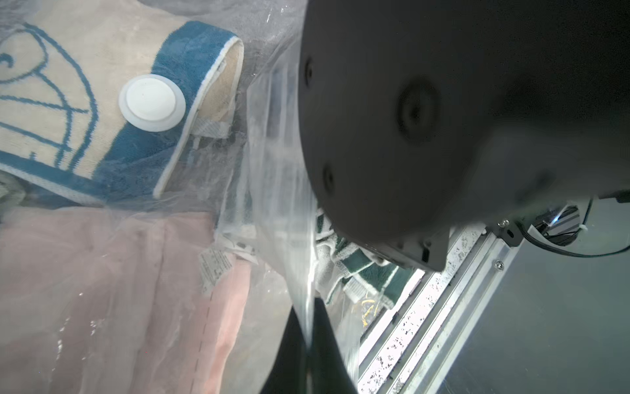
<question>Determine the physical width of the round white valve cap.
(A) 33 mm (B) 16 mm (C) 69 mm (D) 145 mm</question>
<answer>(C) 69 mm</answer>
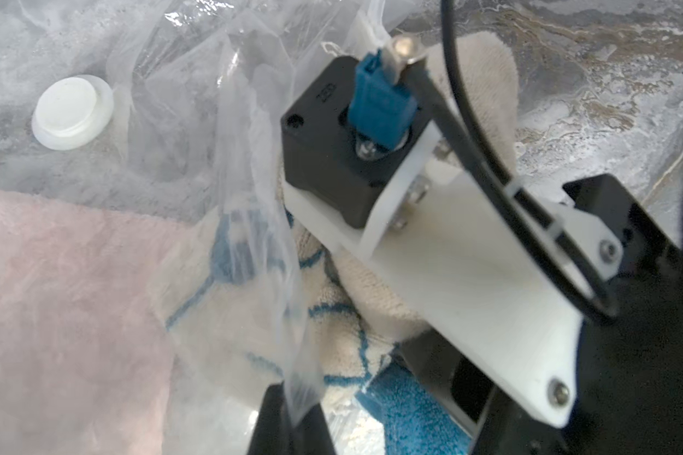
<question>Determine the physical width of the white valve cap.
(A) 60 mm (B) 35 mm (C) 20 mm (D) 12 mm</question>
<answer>(A) 60 mm</answer>
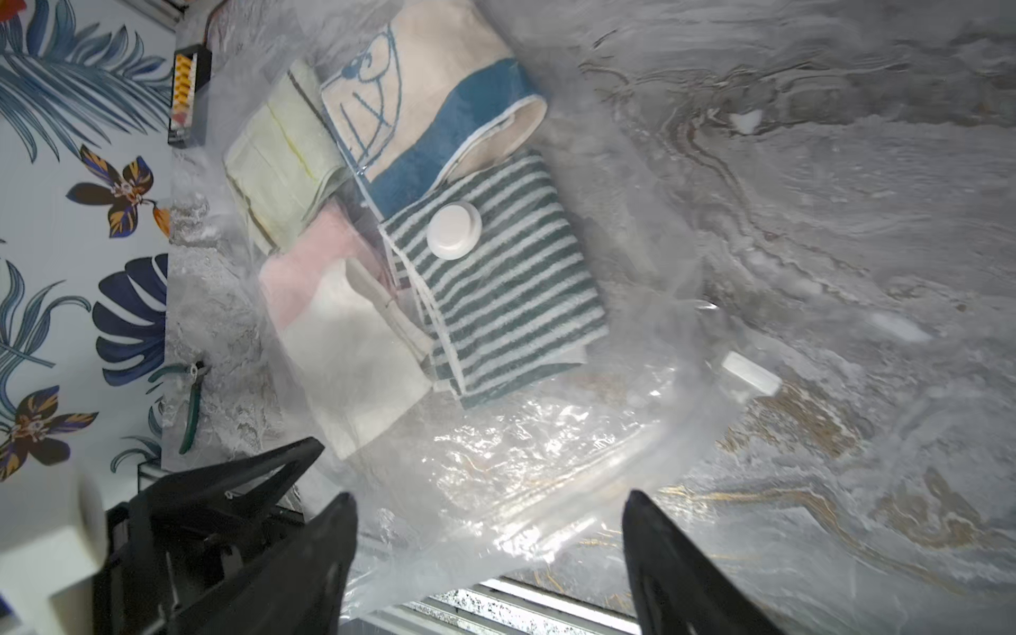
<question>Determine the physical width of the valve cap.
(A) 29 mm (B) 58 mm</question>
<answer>(B) 58 mm</answer>
